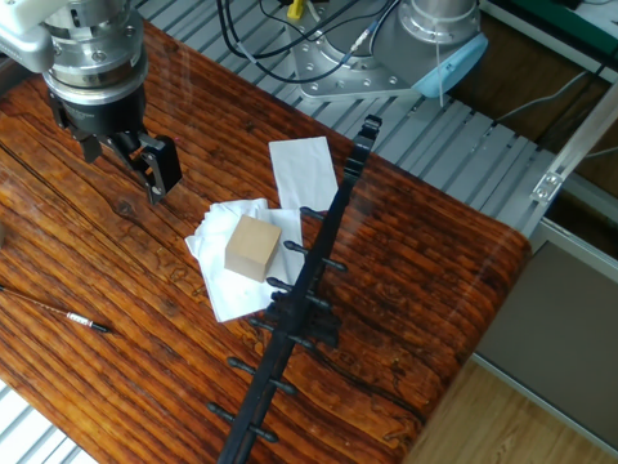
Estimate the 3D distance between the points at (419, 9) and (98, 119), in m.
0.514
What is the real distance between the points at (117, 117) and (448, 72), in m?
0.542
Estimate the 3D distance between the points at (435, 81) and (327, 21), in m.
0.226
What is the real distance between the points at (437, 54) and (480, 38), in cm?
7.0
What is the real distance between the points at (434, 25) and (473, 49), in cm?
7.6
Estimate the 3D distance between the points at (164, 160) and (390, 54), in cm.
50.6
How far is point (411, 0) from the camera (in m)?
0.818
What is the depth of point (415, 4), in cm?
81.1
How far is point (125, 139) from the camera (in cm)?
55.2
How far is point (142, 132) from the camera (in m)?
0.553
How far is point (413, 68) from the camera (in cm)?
88.3
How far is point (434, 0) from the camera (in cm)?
77.9
